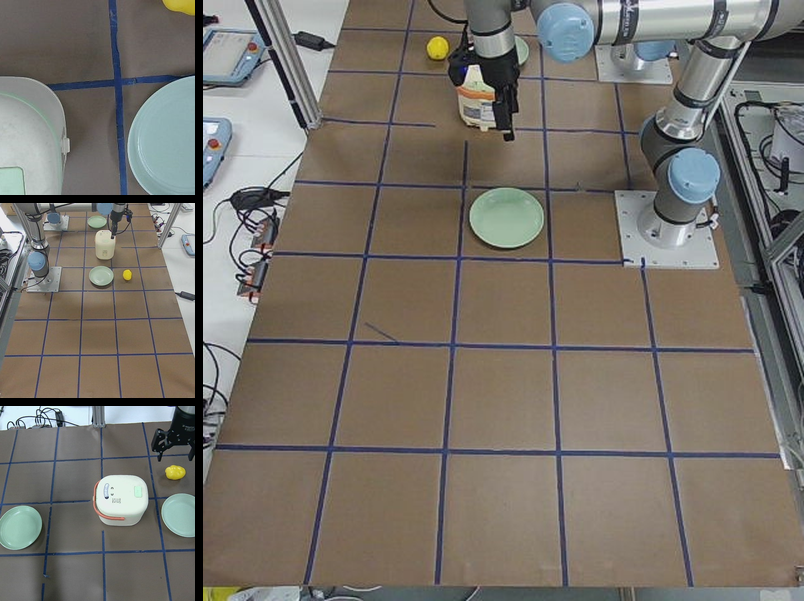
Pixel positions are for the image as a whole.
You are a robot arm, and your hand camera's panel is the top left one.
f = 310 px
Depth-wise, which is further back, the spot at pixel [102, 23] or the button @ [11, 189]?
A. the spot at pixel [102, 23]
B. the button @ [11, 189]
A
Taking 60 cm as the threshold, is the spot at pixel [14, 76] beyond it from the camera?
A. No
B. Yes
A
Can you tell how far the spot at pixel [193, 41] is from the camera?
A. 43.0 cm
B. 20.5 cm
A
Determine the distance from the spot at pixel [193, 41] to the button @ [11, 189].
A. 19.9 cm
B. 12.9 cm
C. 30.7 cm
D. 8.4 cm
C
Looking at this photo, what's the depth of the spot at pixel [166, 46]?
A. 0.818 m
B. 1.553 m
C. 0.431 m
C
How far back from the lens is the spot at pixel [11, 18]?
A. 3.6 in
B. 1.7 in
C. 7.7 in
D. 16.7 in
D
